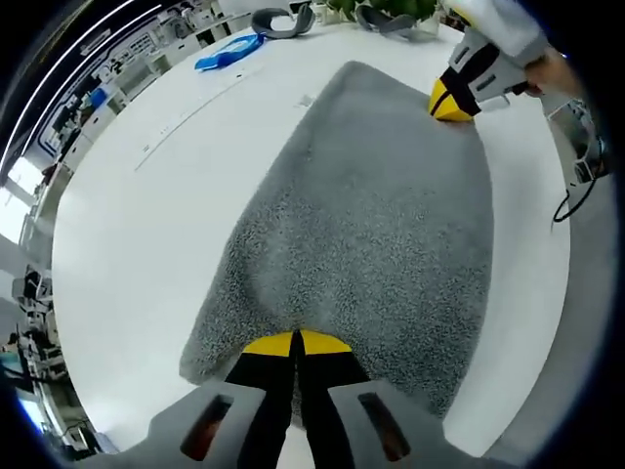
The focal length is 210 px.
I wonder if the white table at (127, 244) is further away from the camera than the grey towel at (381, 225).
Yes
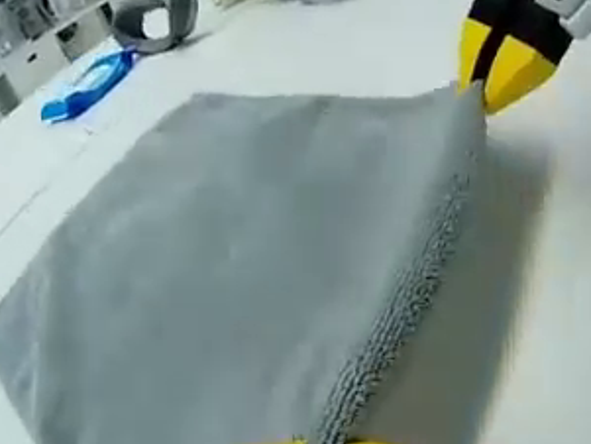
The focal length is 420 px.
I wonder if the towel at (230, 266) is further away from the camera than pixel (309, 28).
No
